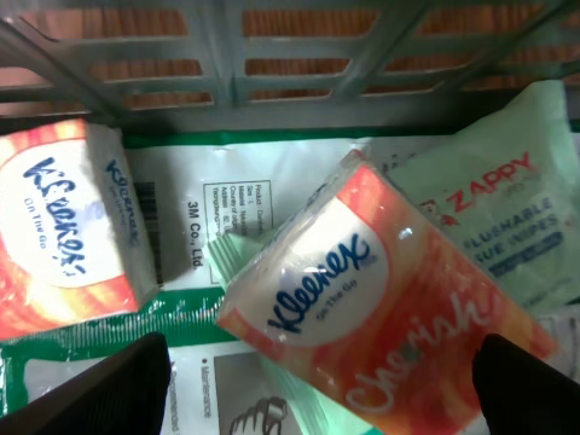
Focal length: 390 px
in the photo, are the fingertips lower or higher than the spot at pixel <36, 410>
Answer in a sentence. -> The fingertips are higher in the photo.
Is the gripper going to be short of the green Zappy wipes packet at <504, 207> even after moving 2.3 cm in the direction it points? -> yes
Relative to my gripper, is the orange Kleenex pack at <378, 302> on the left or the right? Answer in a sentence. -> To line up with the orange Kleenex pack at <378, 302>, the gripper must shift right.
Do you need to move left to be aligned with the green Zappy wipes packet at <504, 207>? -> no
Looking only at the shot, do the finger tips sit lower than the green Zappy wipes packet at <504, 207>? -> Yes.
